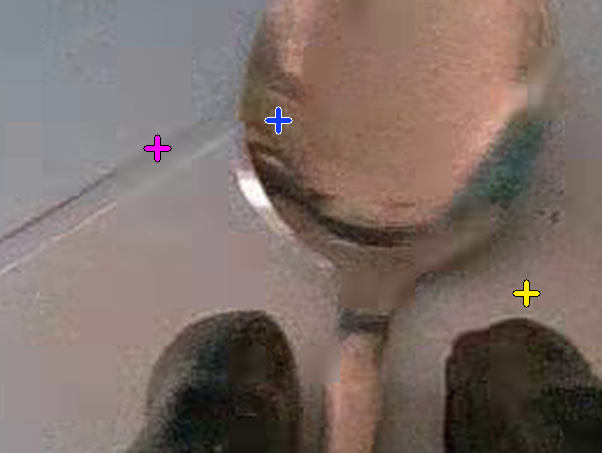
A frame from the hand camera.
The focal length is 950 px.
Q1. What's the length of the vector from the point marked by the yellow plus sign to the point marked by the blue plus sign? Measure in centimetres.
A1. 4.0 cm

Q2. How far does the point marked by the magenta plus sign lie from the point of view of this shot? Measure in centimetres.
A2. 13.0 cm

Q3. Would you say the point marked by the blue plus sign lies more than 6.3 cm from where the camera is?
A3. yes

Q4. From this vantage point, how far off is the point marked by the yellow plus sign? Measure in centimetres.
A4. 11.5 cm

